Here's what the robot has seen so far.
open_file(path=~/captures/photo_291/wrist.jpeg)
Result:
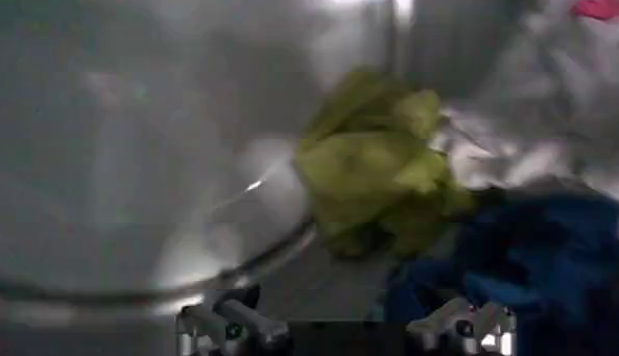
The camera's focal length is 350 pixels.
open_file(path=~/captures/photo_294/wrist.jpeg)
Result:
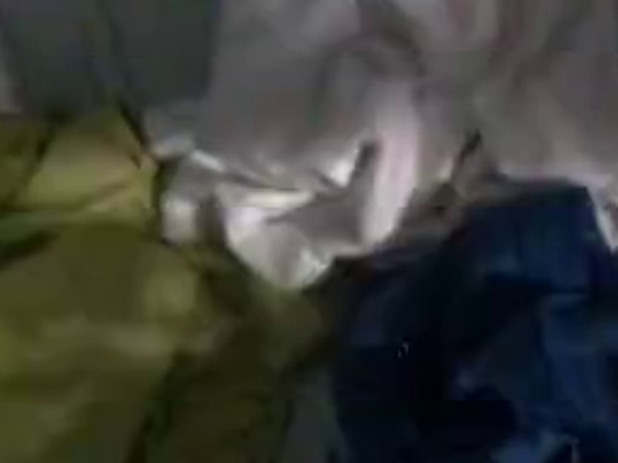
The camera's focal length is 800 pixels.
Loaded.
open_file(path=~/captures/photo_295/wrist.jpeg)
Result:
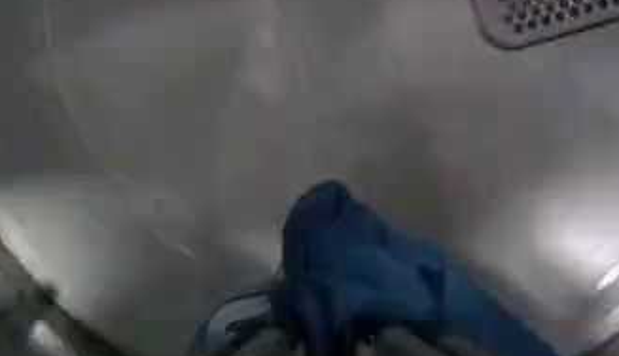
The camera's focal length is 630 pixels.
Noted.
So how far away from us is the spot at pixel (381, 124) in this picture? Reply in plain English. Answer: Its depth is about 18.3 inches.
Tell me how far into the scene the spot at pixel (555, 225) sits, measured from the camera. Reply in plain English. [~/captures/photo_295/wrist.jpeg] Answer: About 18.5 inches from the camera.
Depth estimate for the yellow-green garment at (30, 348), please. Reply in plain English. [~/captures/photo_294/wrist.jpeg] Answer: It's roughly 15.0 inches from the lens.
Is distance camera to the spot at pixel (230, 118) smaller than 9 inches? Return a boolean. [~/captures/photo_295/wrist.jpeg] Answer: false
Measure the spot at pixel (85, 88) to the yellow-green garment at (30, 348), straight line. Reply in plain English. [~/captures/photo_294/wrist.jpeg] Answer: About 5.8 inches, straight-line.
